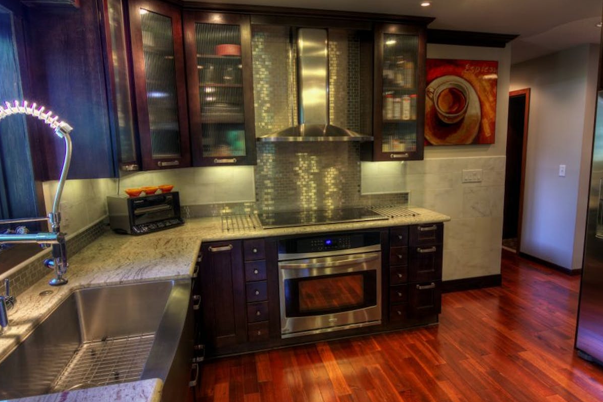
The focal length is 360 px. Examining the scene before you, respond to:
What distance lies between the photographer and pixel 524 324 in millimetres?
2880

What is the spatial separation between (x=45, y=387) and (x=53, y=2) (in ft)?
5.07

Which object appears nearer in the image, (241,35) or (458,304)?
(241,35)

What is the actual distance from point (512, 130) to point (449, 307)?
291cm

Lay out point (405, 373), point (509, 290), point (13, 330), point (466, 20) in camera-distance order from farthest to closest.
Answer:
point (509, 290)
point (466, 20)
point (405, 373)
point (13, 330)

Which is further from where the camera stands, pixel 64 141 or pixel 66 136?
pixel 64 141

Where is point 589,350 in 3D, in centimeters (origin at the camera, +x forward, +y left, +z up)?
(232, -196, -102)

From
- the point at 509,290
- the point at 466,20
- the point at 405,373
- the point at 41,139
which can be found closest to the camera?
the point at 41,139

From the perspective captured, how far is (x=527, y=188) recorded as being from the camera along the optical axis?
4.37 m

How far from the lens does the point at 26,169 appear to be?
1.65 m

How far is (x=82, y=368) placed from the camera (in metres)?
1.38

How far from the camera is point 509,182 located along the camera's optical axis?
5003 mm

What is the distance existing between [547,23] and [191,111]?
300 cm

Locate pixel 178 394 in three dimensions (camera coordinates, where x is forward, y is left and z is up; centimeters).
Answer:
(118, 39, -62)

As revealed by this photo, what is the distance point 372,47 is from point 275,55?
0.79 m

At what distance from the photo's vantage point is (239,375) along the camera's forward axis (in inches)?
95.1

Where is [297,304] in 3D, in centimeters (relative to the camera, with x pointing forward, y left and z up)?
(265, 2, -76)

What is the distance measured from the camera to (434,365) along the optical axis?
2410 millimetres

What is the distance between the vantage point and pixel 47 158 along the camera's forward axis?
5.72 ft

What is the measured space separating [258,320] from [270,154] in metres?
1.32

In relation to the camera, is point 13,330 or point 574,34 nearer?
point 13,330

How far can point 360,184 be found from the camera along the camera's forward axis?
3239 millimetres

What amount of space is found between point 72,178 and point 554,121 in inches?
182
